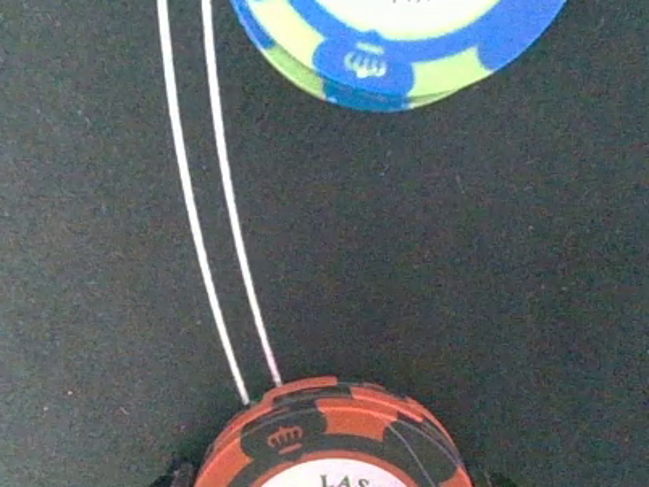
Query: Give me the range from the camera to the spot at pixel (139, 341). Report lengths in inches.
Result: 3.5 in
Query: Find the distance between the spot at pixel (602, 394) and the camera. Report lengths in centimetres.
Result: 9.4 cm
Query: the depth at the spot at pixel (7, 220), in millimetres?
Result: 85 mm
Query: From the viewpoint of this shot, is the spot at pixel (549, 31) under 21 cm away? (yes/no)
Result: Yes
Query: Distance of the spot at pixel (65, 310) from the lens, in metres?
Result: 0.087 m
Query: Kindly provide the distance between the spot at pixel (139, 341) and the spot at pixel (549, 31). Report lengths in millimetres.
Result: 69 mm
